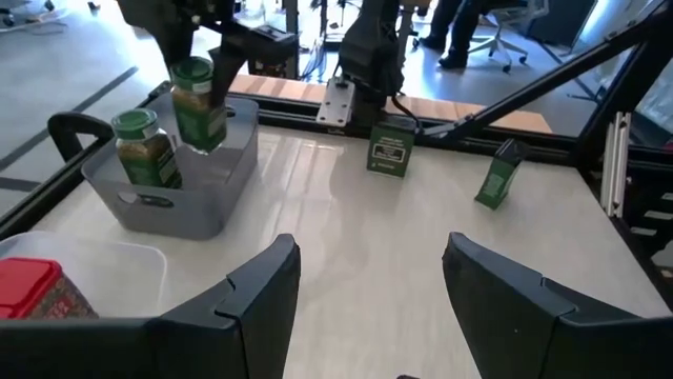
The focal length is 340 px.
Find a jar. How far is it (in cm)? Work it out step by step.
Position in the image: (198, 100)
Edge pixels: (187, 59), (210, 151)
Size in pixels = √((210 − 187)² + (151 − 59)²) = 95 px
True size ≈ 10.7 cm
Distance = focal length × true size / size in pixels = 340 × 10.7 / 95 = 38.3 cm
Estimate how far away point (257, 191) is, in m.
0.456
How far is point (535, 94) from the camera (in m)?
0.486
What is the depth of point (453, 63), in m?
2.987
